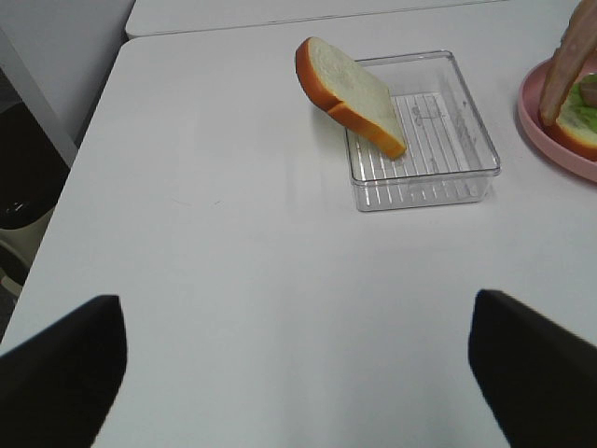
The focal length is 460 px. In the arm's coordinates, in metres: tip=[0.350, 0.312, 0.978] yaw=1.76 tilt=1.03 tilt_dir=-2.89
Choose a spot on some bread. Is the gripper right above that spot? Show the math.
Bread: pixel (339, 86)
Spot straight below the gripper: below the image
Gap right in the image ≈ 0.028 m
Gap up in the image ≈ 0.310 m
Image right, in the arm's axes = (cos(yaw), sin(yaw)) = (cos(1.76), sin(1.76)) = (-0.188, 0.982)
Image up, in the arm's axes = (-sin(yaw), cos(yaw)) = (-0.982, -0.188)
Move = gap right · image right + gap up · image up = 0.028 · (-0.188, 0.982) + 0.310 · (-0.982, -0.188) = (-0.310, -0.031) m
Target = tip + move = (0.350, 0.312) + (-0.310, -0.031) = (0.040, 0.281) m
Distance to move = √((-0.310)² + (-0.031)²) = 0.312 m
Lined up (within 0.02 m)? 0.312 ≥ 0.02, so no
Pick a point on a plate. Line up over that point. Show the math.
Plate: pixel (583, 167)
Spot straight below the gripper: below the image
Gap right in the image ≈ 0.248 m
Gap up in the image ≈ 0.240 m
Image right, in the arm's axes = (cos(yaw), sin(yaw)) = (cos(1.76), sin(1.76)) = (-0.188, 0.982)
Image up, in the arm's axes = (-sin(yaw), cos(yaw)) = (-0.982, -0.188)
Move = gap right · image right + gap up · image up = 0.248 · (-0.188, 0.982) + 0.240 · (-0.982, -0.188) = (-0.282, 0.198) m
Target = tip + move = (0.350, 0.312) + (-0.282, 0.198) = (0.068, 0.510) m
Distance to move = √((-0.282)² + 0.198²) = 0.345 m
Lined up already (within 0.02 m)? 0.345 ≥ 0.02, so no
